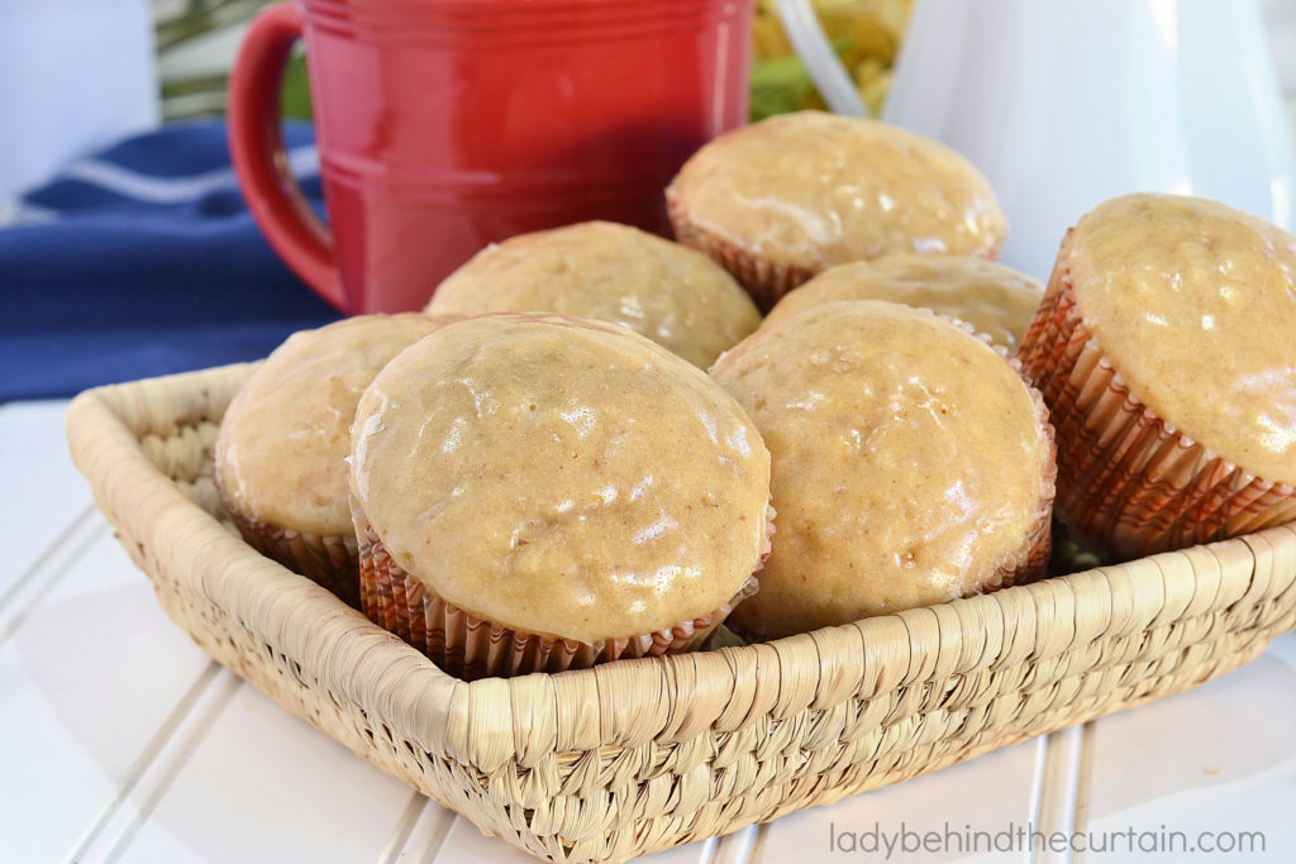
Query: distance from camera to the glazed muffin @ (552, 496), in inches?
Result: It's roughly 12.7 inches from the lens.
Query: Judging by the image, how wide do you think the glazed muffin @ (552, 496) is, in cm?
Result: Something like 7.0 centimetres.
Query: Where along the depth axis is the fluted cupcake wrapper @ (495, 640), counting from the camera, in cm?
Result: Around 32.4 centimetres.
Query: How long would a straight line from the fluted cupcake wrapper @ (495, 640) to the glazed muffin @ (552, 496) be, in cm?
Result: Roughly 2.6 centimetres.
